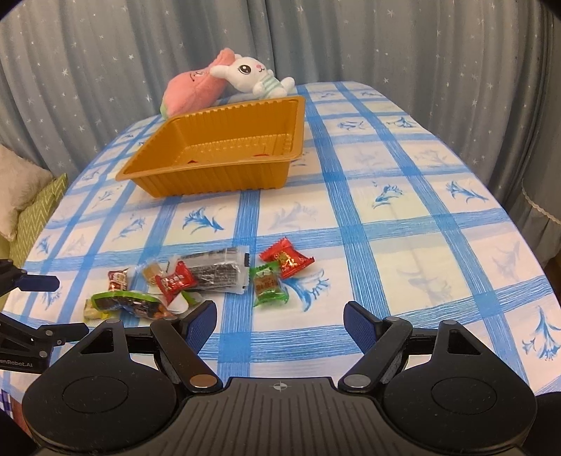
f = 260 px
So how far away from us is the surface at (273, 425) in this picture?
It's 4.3 cm away.
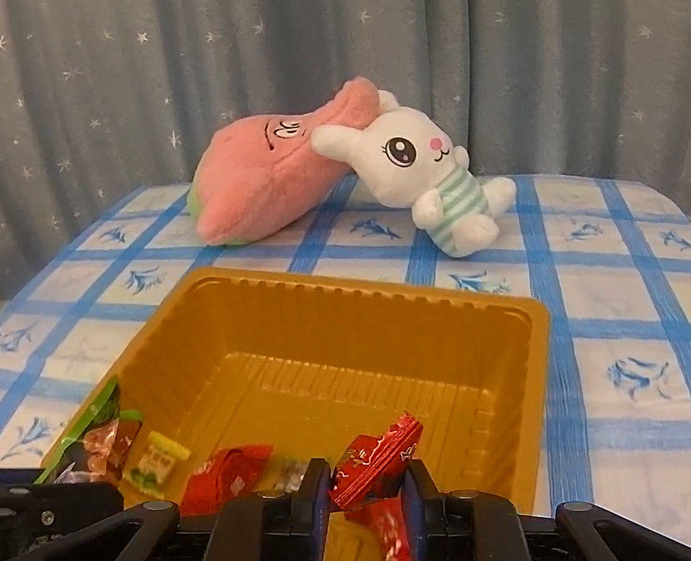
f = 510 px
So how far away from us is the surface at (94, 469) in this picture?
It's 17.9 cm away.
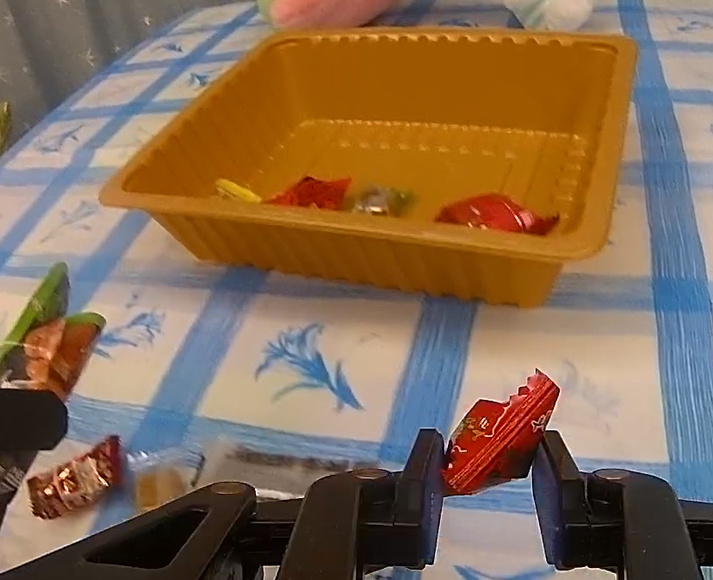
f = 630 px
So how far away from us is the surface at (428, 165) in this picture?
It's 41.0 cm away.
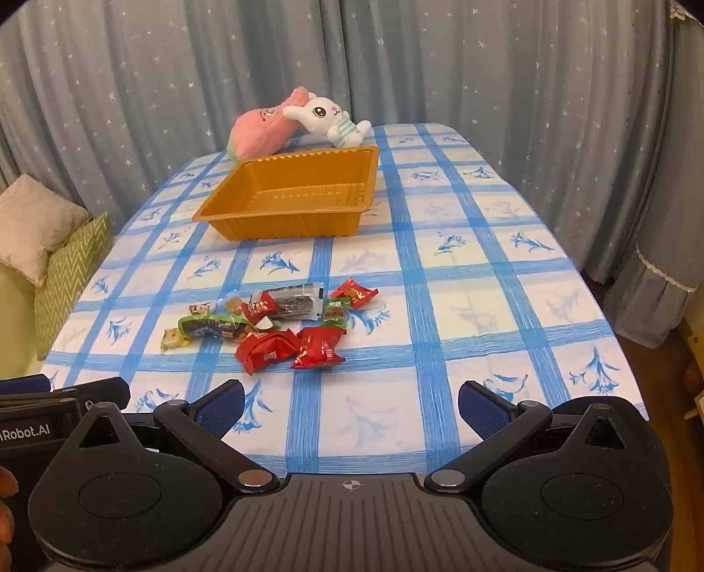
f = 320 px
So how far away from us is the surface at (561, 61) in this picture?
It's 69.0 cm away.
